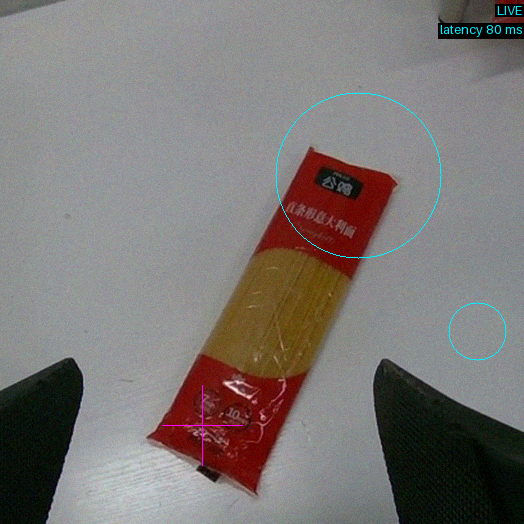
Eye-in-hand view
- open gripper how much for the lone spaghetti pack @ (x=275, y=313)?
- I'd put it at 8.2 cm.
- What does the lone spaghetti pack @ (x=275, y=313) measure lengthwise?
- I'd say 28.0 cm.
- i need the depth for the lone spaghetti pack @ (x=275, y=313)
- The camera is 38.9 cm from the lone spaghetti pack @ (x=275, y=313).
